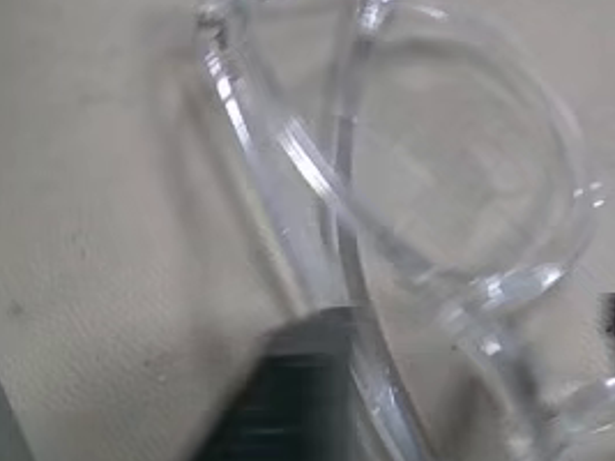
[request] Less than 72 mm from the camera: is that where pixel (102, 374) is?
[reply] no
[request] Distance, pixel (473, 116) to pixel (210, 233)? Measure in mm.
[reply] 40
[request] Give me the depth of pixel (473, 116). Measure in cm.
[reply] 12.7
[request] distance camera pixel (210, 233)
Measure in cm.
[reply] 12.2
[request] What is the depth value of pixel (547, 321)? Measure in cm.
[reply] 11.8
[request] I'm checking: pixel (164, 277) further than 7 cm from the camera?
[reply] yes
